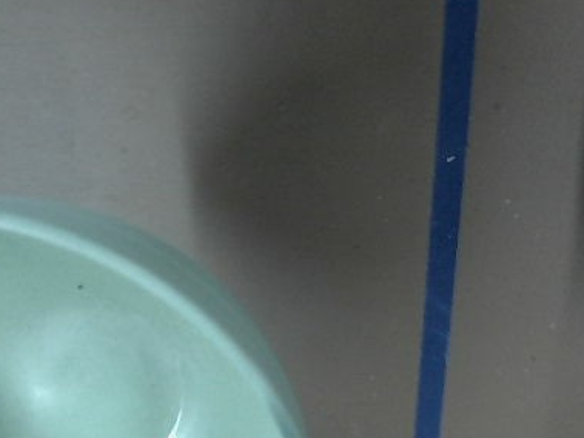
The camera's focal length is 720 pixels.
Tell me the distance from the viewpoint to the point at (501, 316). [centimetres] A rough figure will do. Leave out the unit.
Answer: 26
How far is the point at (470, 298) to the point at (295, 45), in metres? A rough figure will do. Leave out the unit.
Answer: 0.11
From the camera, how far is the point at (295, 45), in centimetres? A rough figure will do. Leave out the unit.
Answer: 24
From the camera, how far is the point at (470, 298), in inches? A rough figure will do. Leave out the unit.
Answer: 10
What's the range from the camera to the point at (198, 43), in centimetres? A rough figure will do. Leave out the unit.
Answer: 24
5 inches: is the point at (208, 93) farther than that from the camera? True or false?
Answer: True.
